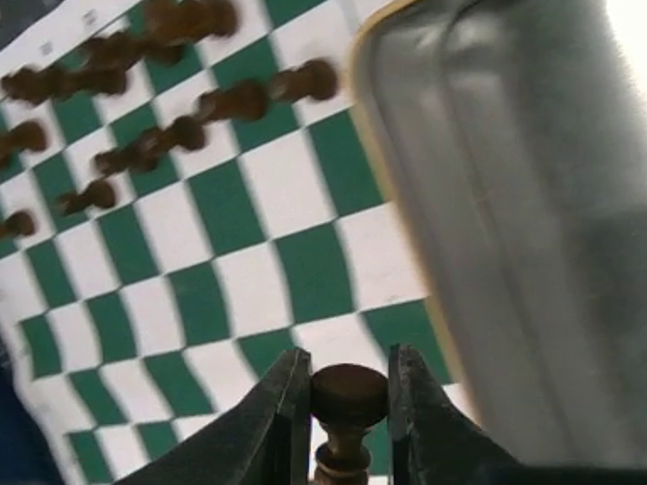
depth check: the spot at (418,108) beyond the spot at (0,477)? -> no
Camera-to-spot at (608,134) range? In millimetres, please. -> 212 mm
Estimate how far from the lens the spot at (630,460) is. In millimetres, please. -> 234 mm
